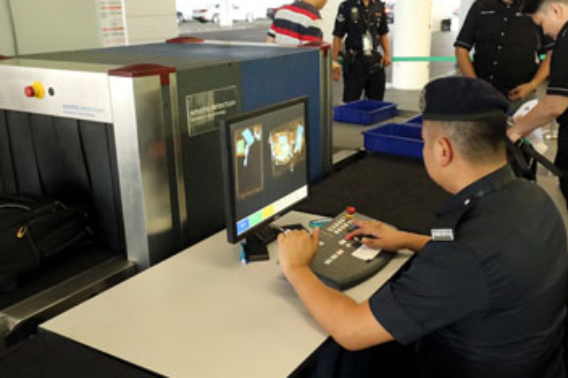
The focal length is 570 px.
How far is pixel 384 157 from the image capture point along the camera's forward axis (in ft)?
8.12

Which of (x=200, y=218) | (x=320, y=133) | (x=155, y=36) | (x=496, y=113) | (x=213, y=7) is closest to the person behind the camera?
(x=496, y=113)

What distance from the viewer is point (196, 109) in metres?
1.63

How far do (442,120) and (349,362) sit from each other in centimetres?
93

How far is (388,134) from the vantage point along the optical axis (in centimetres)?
254

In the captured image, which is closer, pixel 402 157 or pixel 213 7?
pixel 402 157

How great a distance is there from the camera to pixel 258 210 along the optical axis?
1555mm

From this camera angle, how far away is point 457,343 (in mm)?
1160

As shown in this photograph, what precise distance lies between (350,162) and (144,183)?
117 cm

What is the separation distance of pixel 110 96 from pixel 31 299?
52cm

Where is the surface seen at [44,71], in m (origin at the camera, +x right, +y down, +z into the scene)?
(-0.64, -0.31, 1.58)

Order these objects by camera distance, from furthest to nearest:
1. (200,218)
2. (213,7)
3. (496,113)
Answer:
(213,7) > (200,218) > (496,113)

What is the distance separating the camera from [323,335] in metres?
1.21

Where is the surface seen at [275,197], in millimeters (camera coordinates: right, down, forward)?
(-23, 24, 1622)

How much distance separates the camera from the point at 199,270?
1.50 metres

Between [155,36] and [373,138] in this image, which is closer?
[373,138]

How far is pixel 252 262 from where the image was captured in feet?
5.08

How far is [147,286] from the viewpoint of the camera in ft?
4.71

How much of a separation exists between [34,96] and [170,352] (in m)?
0.87

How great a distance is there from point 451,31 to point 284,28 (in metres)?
18.3

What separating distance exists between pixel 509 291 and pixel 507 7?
266cm

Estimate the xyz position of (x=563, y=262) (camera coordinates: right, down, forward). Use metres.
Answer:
(0.58, 0.15, 1.15)

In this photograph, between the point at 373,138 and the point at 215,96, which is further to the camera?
the point at 373,138
